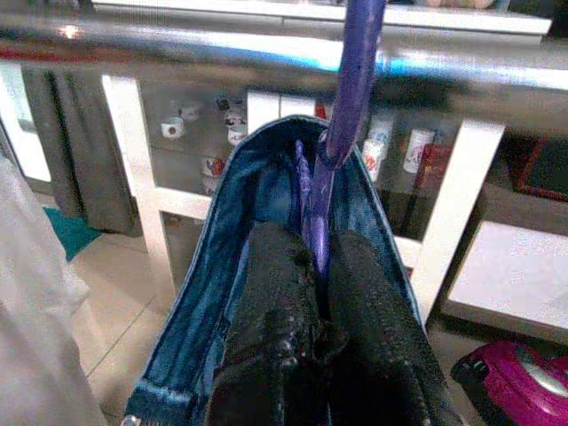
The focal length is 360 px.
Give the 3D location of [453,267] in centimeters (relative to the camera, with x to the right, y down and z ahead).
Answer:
(34.5, 12.2, 72.1)

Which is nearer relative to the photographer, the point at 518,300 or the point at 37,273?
the point at 37,273

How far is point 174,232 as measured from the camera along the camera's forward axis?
93.8 centimetres

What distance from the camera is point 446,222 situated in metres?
0.647

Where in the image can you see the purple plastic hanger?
[342, 98]

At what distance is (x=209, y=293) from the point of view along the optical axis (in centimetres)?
18.2

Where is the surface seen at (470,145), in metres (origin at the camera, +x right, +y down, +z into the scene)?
(0.299, -0.096, 0.568)

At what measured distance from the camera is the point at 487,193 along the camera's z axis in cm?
65.1

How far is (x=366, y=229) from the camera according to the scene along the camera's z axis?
14.0 centimetres

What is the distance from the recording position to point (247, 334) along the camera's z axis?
0.061m

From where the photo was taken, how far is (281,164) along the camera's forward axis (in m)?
0.171

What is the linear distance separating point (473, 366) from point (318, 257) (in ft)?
3.392

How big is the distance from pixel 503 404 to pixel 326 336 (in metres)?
0.989

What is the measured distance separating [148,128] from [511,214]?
73.1 centimetres

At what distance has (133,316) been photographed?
3.672 ft

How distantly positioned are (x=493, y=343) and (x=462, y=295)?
0.978 feet

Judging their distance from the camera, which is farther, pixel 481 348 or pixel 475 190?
pixel 481 348

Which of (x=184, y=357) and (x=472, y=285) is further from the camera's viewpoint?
(x=472, y=285)
